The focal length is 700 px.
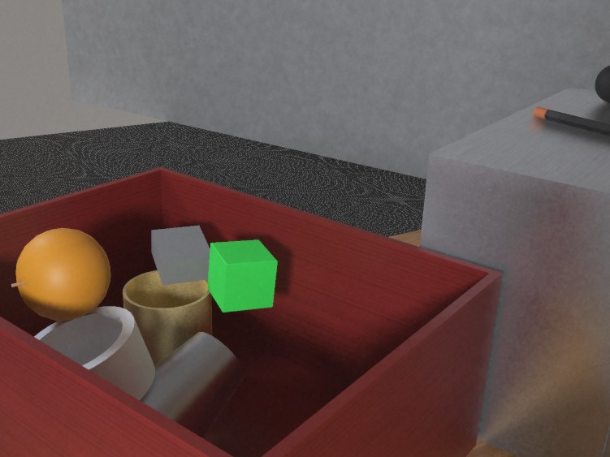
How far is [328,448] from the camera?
0.393m

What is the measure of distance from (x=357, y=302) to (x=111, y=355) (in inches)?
9.31

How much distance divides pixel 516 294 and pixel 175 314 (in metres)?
0.287

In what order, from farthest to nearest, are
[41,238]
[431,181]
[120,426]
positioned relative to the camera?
[431,181]
[41,238]
[120,426]

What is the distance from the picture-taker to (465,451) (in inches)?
23.71

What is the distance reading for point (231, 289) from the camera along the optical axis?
23.59 inches

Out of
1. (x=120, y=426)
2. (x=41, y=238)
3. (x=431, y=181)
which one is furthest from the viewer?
(x=431, y=181)

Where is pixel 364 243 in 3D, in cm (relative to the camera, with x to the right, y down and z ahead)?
(5.3, 1.3, 62.4)

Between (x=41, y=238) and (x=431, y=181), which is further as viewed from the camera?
(x=431, y=181)

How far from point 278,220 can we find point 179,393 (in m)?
0.204

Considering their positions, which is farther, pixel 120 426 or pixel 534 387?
pixel 534 387

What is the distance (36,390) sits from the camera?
0.450 m

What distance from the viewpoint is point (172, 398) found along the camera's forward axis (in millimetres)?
543

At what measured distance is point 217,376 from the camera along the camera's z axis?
56.8cm

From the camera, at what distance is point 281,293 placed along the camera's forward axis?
70.8cm

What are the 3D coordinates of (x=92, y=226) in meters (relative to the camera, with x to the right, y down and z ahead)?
(-0.217, -0.002, 0.713)

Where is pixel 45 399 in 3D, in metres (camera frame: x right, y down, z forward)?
(-0.165, 0.109, 0.446)

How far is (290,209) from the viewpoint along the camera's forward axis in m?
0.671

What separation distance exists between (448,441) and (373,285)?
0.486 ft

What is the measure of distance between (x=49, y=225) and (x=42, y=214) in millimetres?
14

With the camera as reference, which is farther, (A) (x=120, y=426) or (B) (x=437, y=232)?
(B) (x=437, y=232)

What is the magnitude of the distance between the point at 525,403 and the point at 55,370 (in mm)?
380

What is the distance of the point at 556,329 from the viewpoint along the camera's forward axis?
0.554 metres
